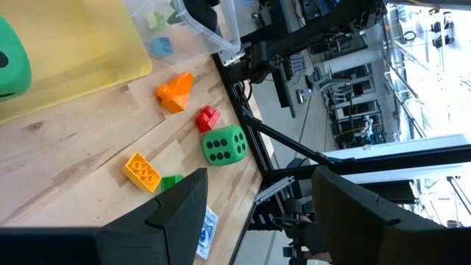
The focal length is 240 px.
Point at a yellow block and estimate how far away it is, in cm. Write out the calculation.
Location: (140, 171)
Edges: (129, 160), (156, 187)
Size in pixels = sqrt((156 - 129)^2 + (187 - 160)^2) = 38 px
Real size: about 6.1 cm
Distance from the camera = focal length * real size / size in pixels = 240 * 6.1 / 38 = 38.5 cm
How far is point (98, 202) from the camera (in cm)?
32.3
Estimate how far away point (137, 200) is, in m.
0.38
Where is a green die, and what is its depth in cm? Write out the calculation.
Location: (224, 140)
Edges: (203, 152), (246, 140)
Size in pixels = sqrt((246 - 203)^2 + (152 - 140)^2) = 45 px
Real size: about 10.2 cm
Distance from the camera = focal length * real size / size in pixels = 240 * 10.2 / 45 = 54.4 cm
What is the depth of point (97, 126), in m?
0.34
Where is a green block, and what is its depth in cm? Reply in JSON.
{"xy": [15, 68], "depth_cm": 20.5}
